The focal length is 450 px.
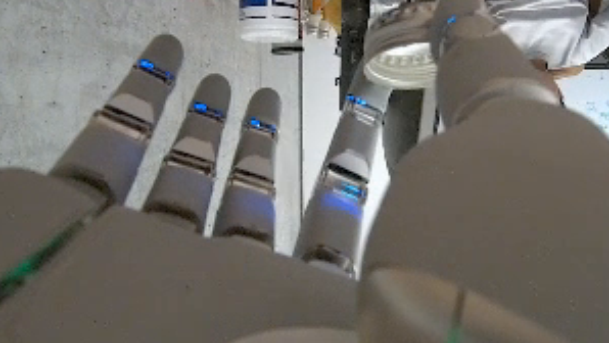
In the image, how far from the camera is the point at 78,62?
608 mm

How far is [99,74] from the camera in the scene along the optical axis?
65.0 cm

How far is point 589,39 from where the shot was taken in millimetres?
1509

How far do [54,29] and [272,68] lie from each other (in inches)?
42.96

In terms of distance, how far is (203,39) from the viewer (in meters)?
0.998

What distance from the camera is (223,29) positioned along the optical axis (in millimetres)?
1125

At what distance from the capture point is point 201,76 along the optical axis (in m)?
0.999

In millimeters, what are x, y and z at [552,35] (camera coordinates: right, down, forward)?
(877, -443, 1514)

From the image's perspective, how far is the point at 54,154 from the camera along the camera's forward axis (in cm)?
57.3

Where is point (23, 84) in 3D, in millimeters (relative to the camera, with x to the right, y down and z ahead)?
(-310, -91, 518)

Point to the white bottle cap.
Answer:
(407, 58)

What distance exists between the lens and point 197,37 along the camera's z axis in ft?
3.173
